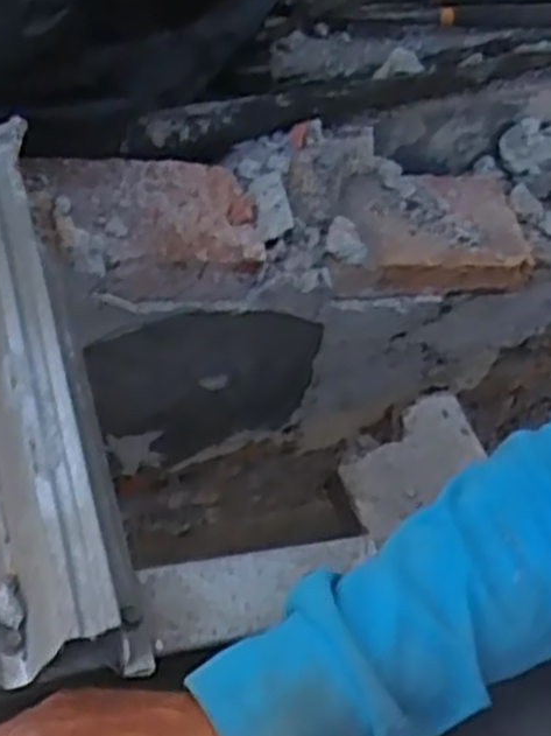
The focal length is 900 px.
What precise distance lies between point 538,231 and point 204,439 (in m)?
0.324

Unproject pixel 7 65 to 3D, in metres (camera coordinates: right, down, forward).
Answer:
(-0.151, -0.170, 0.498)

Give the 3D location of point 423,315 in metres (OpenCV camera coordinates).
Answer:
(0.115, -0.041, 0.699)

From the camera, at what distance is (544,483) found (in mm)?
387

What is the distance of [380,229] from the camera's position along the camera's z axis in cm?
65.4

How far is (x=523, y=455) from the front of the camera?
1.319 ft

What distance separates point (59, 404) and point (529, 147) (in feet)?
1.612

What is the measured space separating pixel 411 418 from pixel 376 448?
0.042 meters

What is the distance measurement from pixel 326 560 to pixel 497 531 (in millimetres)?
101

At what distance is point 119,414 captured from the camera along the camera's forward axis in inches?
26.39

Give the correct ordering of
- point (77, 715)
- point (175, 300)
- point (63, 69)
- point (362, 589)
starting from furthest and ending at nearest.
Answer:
point (175, 300) → point (63, 69) → point (362, 589) → point (77, 715)

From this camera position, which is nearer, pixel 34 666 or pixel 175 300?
pixel 34 666

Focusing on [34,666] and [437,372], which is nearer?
[34,666]

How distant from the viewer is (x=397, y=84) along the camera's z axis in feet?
2.090

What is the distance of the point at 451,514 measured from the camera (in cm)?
39.0

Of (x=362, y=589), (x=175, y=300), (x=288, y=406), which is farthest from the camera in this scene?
(x=288, y=406)

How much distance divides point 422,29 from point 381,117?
7.4 centimetres

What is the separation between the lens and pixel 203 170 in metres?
0.600

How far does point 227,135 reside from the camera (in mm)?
612

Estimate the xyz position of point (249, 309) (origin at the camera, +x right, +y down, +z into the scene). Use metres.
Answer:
(-0.017, -0.040, 0.607)

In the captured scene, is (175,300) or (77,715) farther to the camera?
(175,300)

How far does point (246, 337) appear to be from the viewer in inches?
25.02

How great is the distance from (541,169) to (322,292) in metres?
0.245
